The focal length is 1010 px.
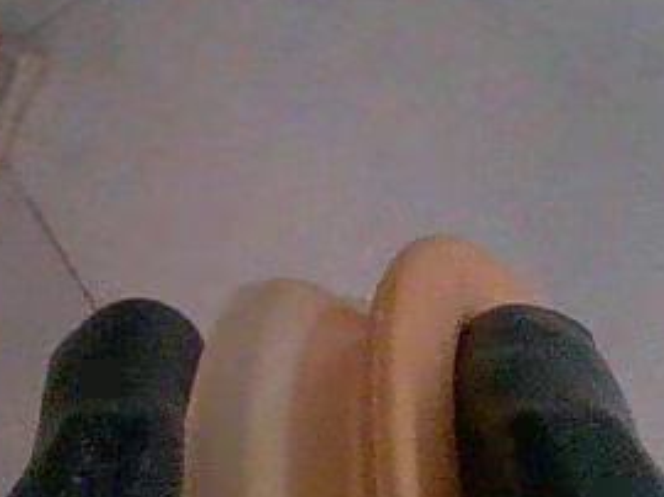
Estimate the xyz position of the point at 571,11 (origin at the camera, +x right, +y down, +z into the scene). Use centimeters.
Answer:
(15.7, -15.7, 69.6)

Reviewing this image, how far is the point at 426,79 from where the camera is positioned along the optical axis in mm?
694

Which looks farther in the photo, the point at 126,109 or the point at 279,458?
the point at 126,109

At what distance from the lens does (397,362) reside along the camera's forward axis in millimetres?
91

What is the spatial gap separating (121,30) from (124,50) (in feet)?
0.046

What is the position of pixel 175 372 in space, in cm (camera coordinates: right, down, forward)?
(-1.5, 1.2, 9.3)

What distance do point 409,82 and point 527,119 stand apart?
0.269 ft

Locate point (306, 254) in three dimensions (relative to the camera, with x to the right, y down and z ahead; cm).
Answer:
(-1.9, 0.5, 68.5)

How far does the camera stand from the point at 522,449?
7.7cm

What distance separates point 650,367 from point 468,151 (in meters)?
0.184

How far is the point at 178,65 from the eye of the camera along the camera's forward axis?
2.296 feet

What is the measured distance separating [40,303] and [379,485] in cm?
64.0

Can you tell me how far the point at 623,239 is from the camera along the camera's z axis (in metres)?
0.676

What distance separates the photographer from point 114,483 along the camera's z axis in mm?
72

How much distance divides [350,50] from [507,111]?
113 mm

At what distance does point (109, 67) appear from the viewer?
27.56 inches

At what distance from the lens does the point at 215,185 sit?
2.270 feet

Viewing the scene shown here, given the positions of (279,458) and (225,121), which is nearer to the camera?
(279,458)

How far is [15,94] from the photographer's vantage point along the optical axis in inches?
27.24
